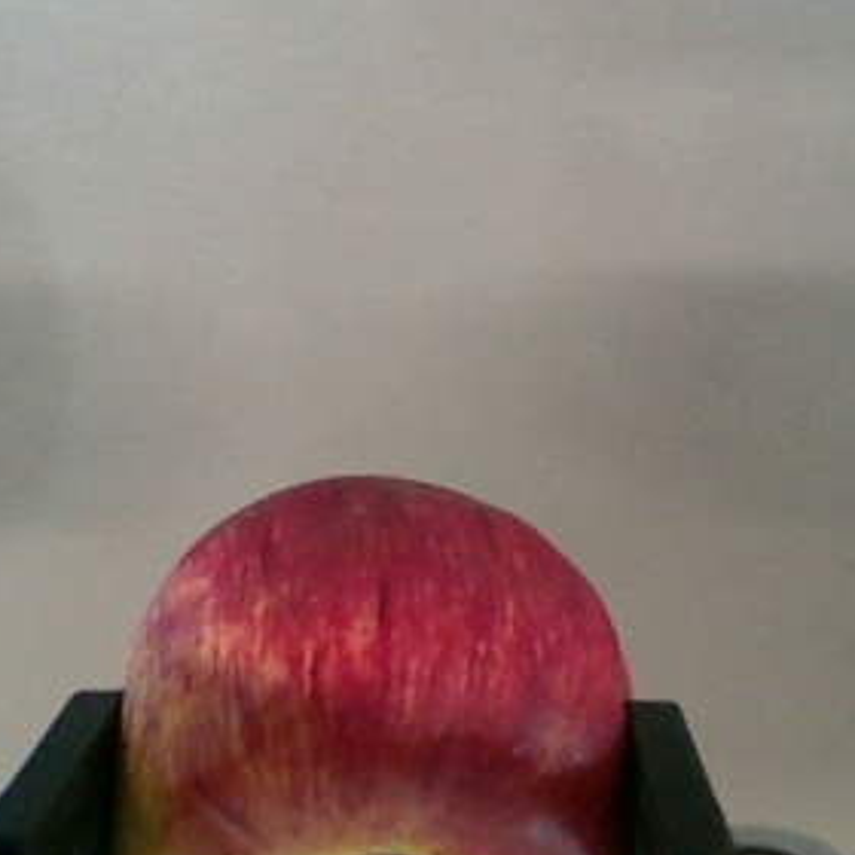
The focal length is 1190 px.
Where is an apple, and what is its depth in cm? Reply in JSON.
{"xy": [367, 850], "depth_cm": 12.9}
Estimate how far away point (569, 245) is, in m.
0.32
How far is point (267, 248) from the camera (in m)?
0.32
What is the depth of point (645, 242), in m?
0.32
